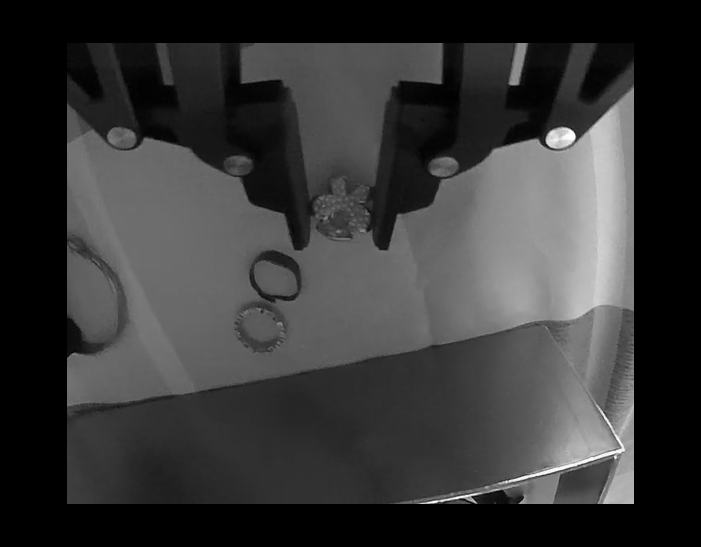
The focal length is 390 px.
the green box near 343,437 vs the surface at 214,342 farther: the surface at 214,342
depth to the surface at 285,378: 6.5 inches
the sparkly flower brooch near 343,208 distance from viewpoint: 5.1 inches
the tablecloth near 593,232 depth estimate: 5.2 inches
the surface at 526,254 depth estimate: 5.5 inches
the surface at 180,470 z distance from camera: 4.9 inches
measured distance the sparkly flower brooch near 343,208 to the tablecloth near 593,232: 3.9 inches
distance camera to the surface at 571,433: 3.8 inches
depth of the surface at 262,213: 5.4 inches
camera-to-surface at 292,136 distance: 3.2 inches
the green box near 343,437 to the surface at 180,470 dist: 2.6 inches
